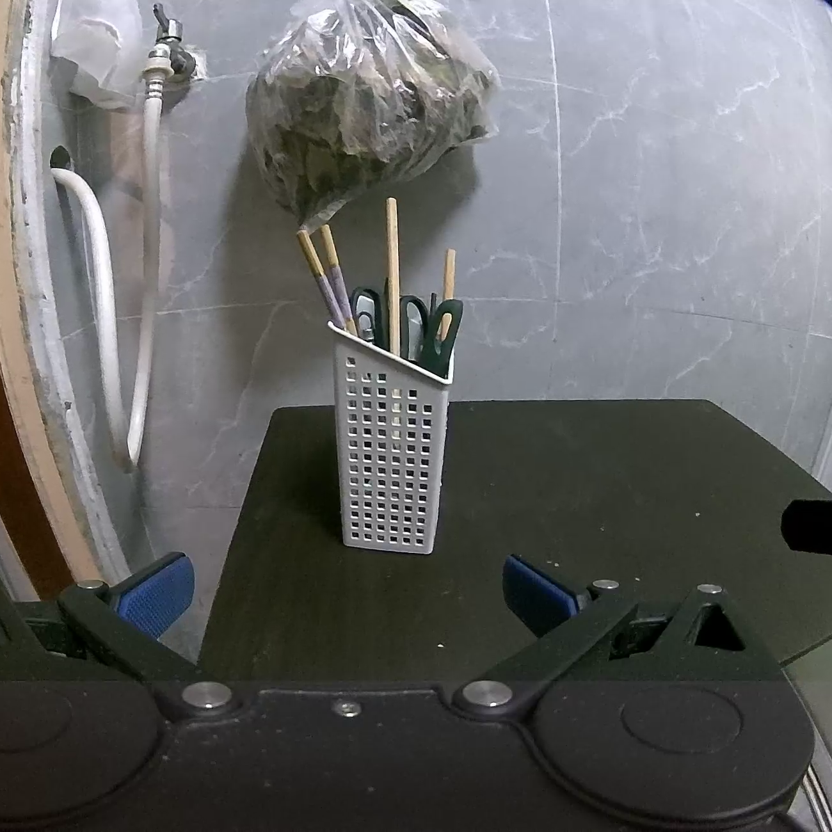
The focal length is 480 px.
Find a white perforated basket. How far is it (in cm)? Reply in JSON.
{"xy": [390, 406], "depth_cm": 31.2}
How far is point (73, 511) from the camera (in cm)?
55.8
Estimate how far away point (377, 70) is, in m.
0.344
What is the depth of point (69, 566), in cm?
59.1
